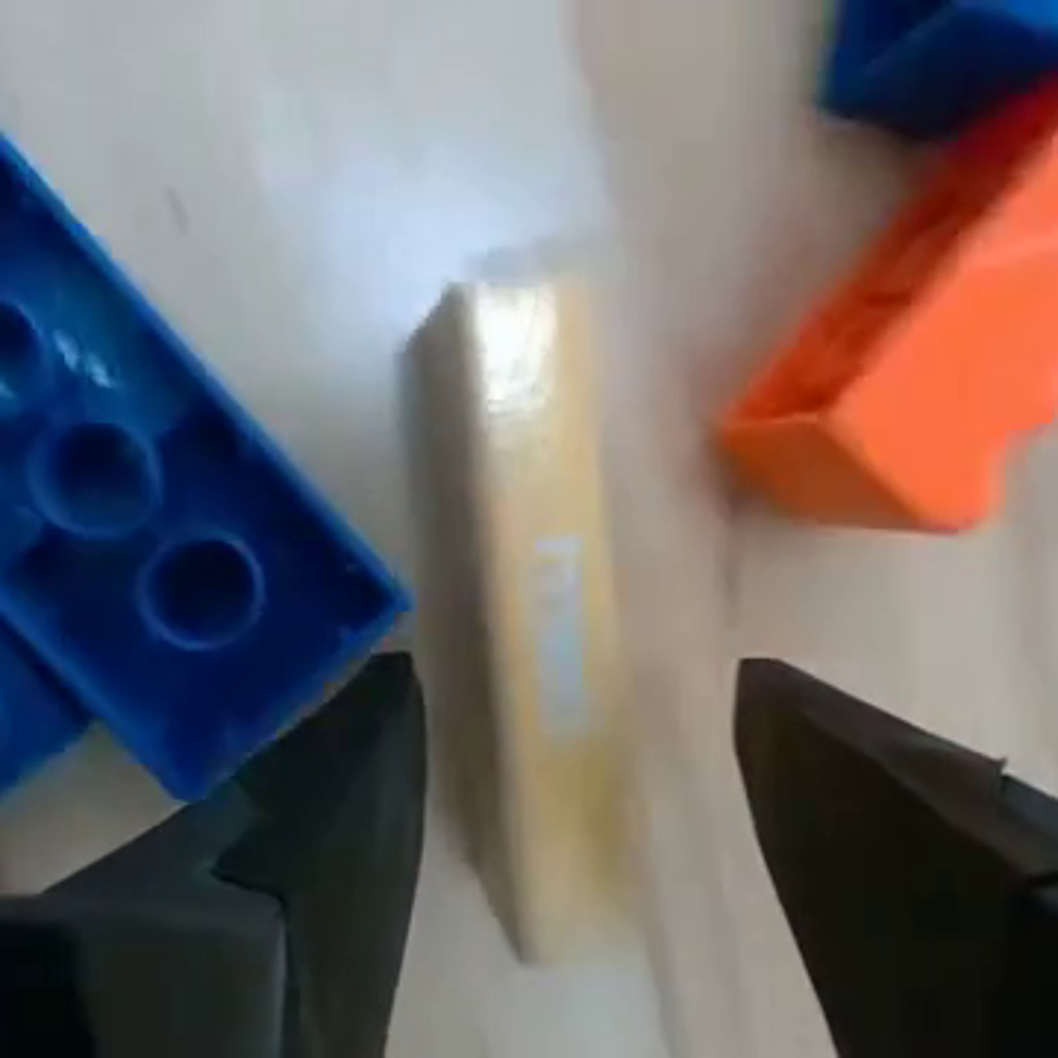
What does the tan bar at x=533, y=615 measure lengthwise? Roughly is fine. Answer in a sentence. Tip to tip, the tan bar at x=533, y=615 measures about 8 centimeters.
What is the distance between the orange brick at x=991, y=265 and the tan bar at x=533, y=615, measured point to point? Roughly is fine. Answer in a sentence. From the orange brick at x=991, y=265 to the tan bar at x=533, y=615 it is 7 centimeters.
Camera-to-tan bar at x=533, y=615 range? Roughly is fine. Answer in a sentence. The photo places the tan bar at x=533, y=615 at a depth of 11 centimeters.
